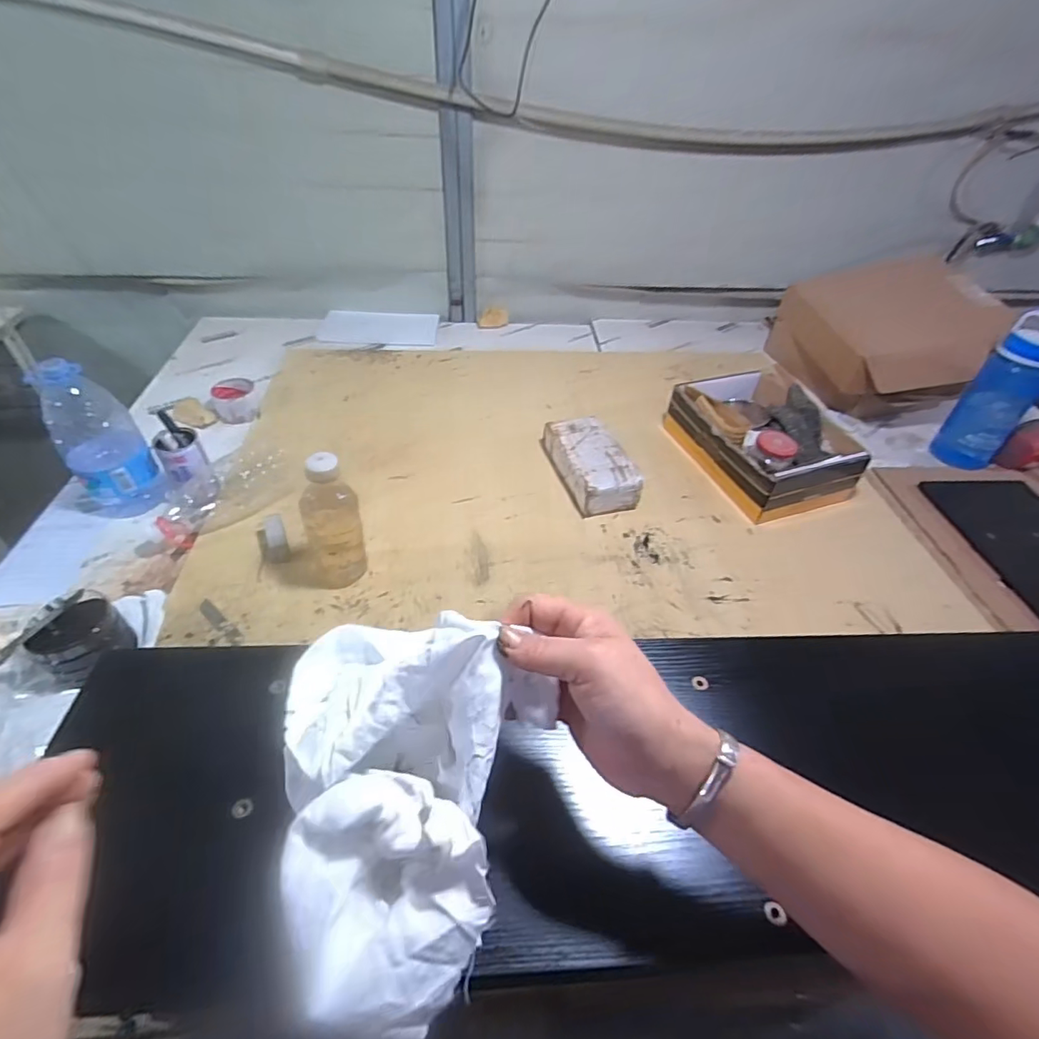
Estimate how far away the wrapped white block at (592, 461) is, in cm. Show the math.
Opposite edges: (568, 419), (622, 512)
Real span: about 19.3 cm
Span in the image = sqrt((622 - 568)^2 + (512 - 419)^2) = 108 px
Focal length: about 530 px
Depth = focal length * real span / span in the image = 530 * 19.3 / 108 = 94.7 cm
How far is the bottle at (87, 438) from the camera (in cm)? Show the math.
Opposite edges: (50, 359), (142, 514)
Real span: about 27.5 cm
Span in the image = sqrt((142 - 50)^2 + (514 - 359)^2) = 180 px
Depth = focal length * real span / span in the image = 530 * 27.5 / 180 = 81.0 cm
